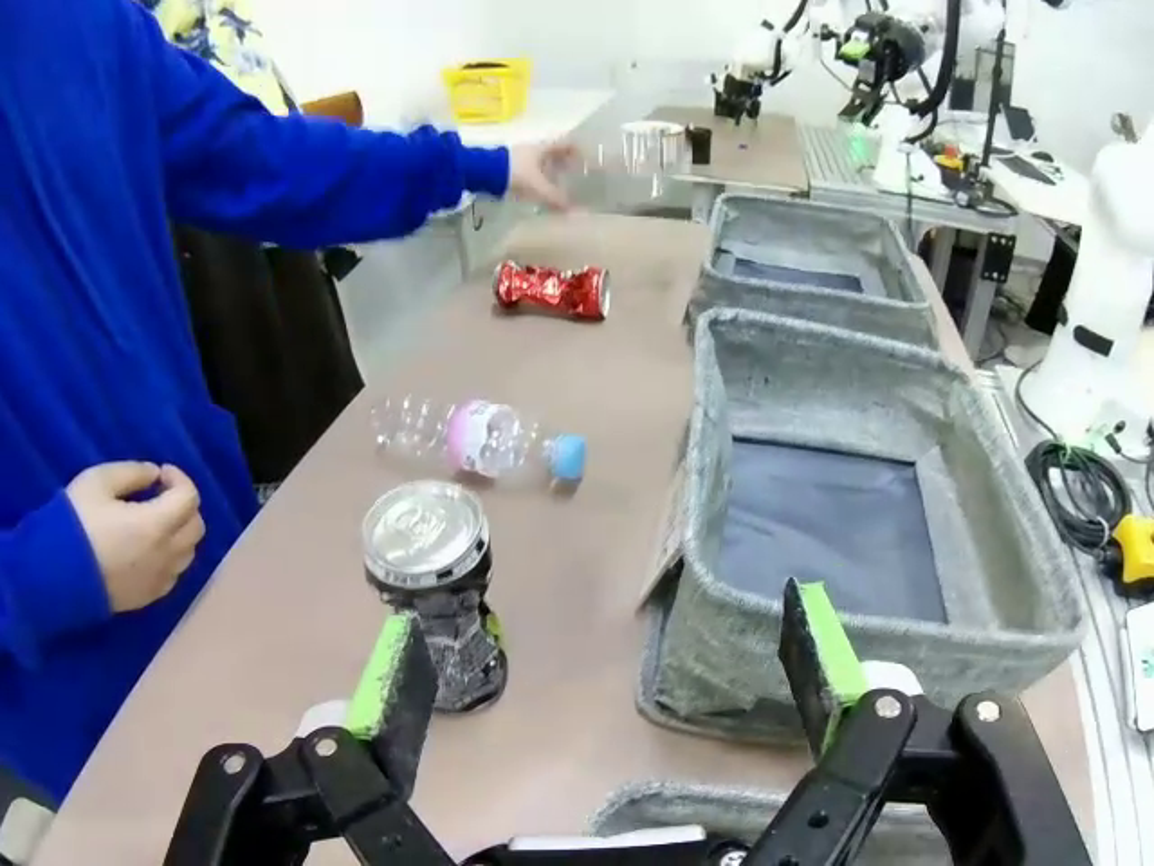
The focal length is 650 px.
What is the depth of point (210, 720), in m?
0.326
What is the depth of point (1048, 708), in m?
0.304
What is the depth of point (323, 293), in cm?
95.9
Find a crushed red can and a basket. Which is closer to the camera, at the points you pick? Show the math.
Crushed red can: at (570, 293), depth ~ 67.4 cm
Basket: at (487, 89), depth ~ 183.9 cm
Depths: 67.4 < 183.9
Closer: crushed red can
